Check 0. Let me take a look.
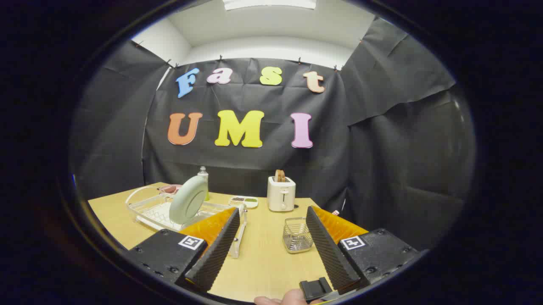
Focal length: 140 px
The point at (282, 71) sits 956 mm from the camera.
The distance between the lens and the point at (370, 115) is 682 mm.
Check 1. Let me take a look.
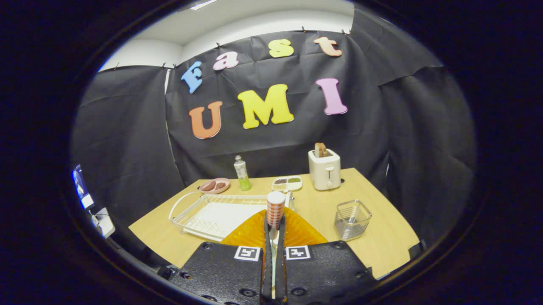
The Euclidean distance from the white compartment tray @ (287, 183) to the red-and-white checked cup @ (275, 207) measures 609 mm.
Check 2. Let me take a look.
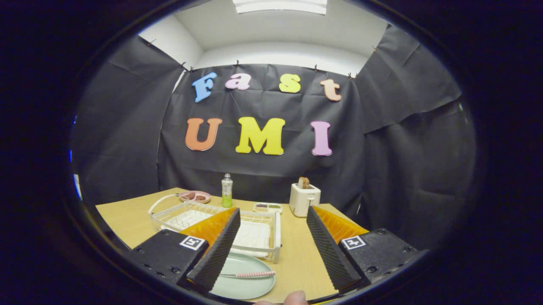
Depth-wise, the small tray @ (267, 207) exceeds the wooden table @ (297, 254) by 415 mm.
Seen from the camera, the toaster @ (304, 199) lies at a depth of 600 mm.
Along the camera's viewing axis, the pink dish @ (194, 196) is 722 mm out.
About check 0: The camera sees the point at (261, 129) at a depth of 945 mm.
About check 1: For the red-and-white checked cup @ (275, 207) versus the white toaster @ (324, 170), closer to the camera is the red-and-white checked cup.
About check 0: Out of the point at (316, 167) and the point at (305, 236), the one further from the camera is the point at (316, 167).
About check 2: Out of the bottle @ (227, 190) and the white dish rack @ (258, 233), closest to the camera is the white dish rack.
